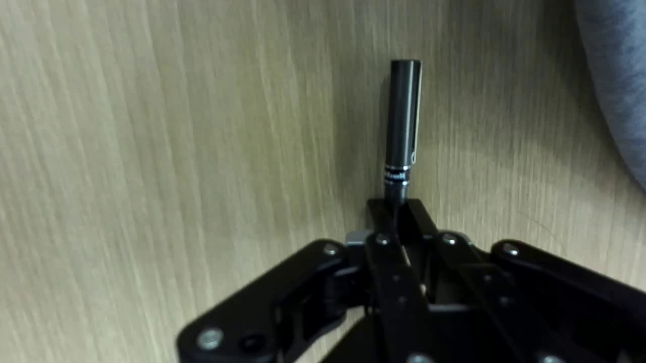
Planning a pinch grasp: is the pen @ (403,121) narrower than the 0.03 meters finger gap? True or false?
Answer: True
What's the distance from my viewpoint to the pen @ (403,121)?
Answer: The range from the camera to the pen @ (403,121) is 14.3 centimeters.
